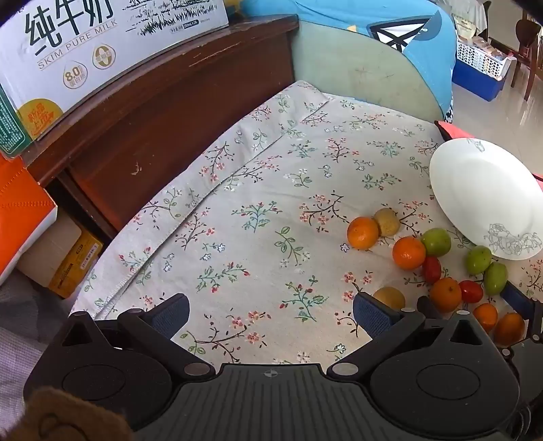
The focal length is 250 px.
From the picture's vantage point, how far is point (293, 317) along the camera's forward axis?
21.5cm

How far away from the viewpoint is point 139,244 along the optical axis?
0.26 metres

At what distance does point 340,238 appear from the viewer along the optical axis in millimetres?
253

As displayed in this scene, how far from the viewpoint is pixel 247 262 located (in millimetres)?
252

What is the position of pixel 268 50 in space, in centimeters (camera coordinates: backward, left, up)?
(-35.2, 0.6, 31.7)

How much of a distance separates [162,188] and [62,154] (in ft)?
0.47

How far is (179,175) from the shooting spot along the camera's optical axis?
0.30m

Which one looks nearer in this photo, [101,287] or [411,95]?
[101,287]

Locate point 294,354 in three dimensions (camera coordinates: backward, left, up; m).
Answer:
(-0.195, -0.019, -0.100)

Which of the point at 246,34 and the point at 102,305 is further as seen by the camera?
the point at 246,34

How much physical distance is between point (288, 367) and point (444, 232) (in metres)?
0.22

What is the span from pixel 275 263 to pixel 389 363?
0.19 meters

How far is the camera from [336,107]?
41.8 cm

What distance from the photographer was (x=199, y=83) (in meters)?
0.27

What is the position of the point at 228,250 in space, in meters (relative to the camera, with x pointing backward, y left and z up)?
(-0.265, 0.046, -0.016)

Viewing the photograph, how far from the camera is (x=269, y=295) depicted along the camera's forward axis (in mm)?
230

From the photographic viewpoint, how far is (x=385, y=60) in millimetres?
336

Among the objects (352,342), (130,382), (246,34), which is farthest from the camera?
(246,34)

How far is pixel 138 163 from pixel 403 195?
314mm

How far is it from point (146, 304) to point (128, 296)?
1.23 inches

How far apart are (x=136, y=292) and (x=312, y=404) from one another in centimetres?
26.0

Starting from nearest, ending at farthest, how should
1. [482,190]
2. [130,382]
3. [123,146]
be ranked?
[130,382]
[123,146]
[482,190]
